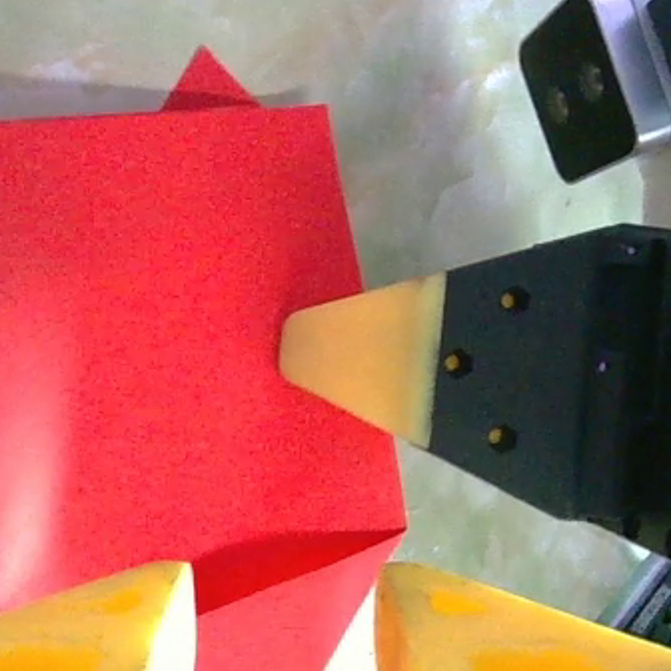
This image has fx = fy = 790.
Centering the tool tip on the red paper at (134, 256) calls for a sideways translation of 0.029 metres left.
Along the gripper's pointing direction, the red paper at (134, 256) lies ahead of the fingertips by 0.069 metres.
